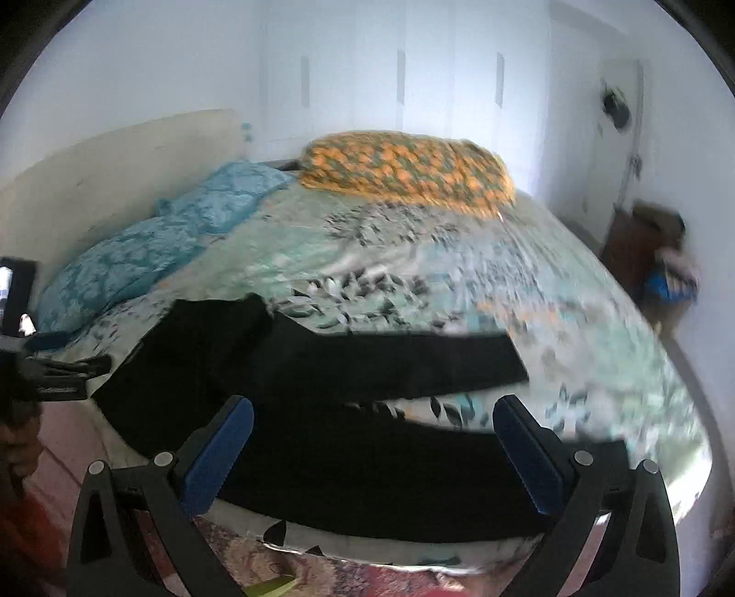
what depth is the point at (521, 232) at
Report lengths in cm.
about 94.4cm
what depth is the point at (543, 323) at
Report lengths in cm.
about 55.3cm
what depth is the point at (323, 76) at
Report lengths in cm.
about 163.6cm
what depth is the point at (196, 310) at
Report lengths in cm.
about 56.6cm
what depth is the point at (330, 403) at
Report lengths in cm.
about 40.1cm
what depth is the point at (442, 486) at
Report lengths in cm.
about 29.7cm
how far apart the point at (521, 232) and the point at (442, 486)
Report lengths in cm.
about 97.0cm
What depth does the camera see the point at (543, 177) at in cm?
about 218.8cm
